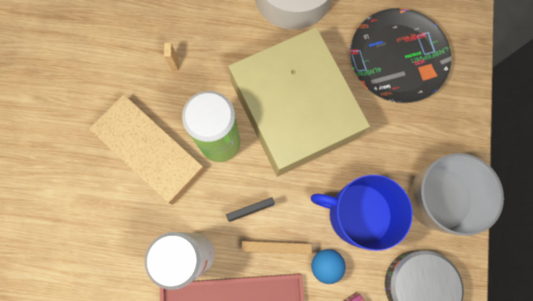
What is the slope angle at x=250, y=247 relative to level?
~0°
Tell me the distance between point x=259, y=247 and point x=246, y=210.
~4.7 cm
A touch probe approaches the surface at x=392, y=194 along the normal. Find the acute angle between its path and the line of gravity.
~88°
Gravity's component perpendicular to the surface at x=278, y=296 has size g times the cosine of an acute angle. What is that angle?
~0°
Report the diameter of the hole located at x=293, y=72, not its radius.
~0.6 cm
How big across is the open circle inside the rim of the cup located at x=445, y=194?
~8.8 cm
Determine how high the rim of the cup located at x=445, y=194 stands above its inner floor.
~5.9 cm
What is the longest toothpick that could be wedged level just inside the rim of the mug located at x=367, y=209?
~8.0 cm
